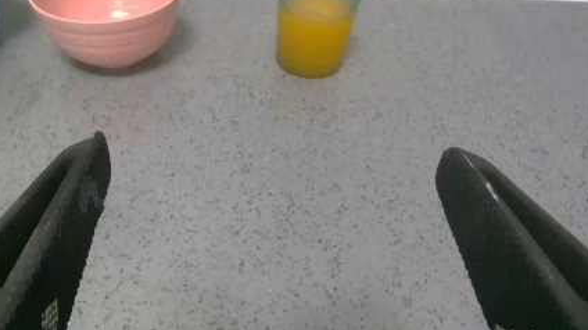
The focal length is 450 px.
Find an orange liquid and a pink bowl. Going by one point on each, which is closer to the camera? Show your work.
Orange liquid: at (316, 15), depth ≈ 41.8 cm
Pink bowl: at (104, 0), depth ≈ 50.9 cm
Depths: 41.8 < 50.9
Answer: orange liquid
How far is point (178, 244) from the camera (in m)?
0.318
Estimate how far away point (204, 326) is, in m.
0.276
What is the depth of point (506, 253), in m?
0.091
